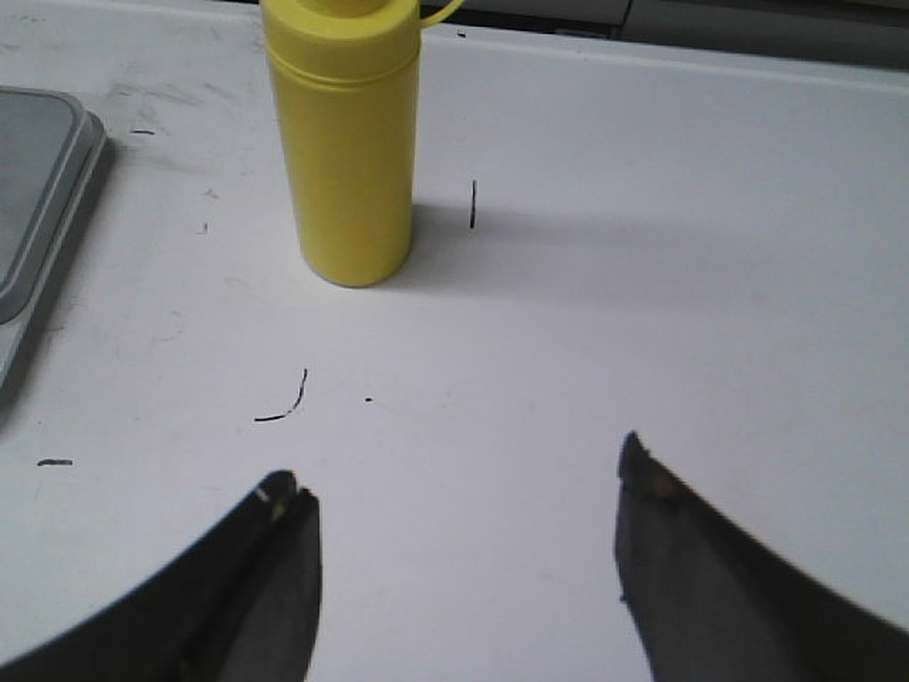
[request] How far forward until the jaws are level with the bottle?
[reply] 180 millimetres in the pointing direction.
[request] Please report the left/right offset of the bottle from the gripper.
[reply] 44 millimetres to the left, more or less.
